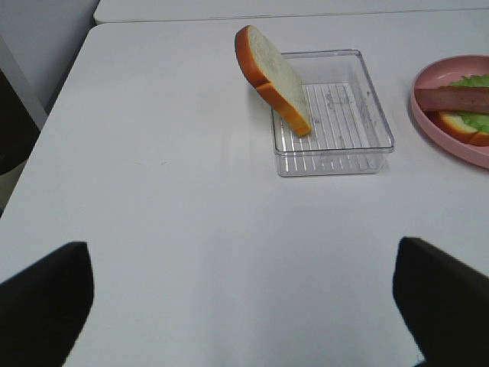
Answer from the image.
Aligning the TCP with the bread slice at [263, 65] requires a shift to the right.
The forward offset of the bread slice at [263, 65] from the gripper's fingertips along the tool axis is 0.35 metres.
